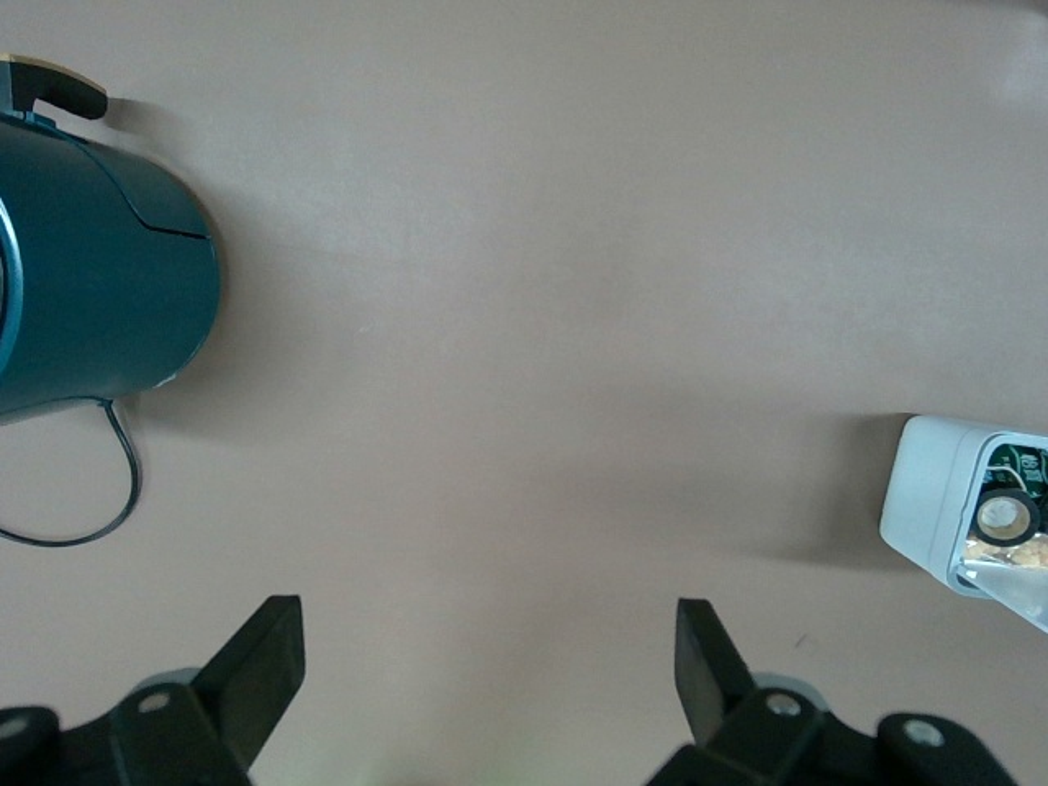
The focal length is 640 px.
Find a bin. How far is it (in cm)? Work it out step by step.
Location: (942, 498)
Opposite edges: (960, 593), (989, 426)
Size in pixels = sqrt((989 - 960)^2 + (593 - 426)^2) = 169 px
Actual size: about 14.7 cm
Distance = focal length * actual size / size in pixels = 640 * 14.7 / 169 = 55.7 cm
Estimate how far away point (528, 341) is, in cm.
62.9
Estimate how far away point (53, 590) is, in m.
0.655
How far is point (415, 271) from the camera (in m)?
0.615
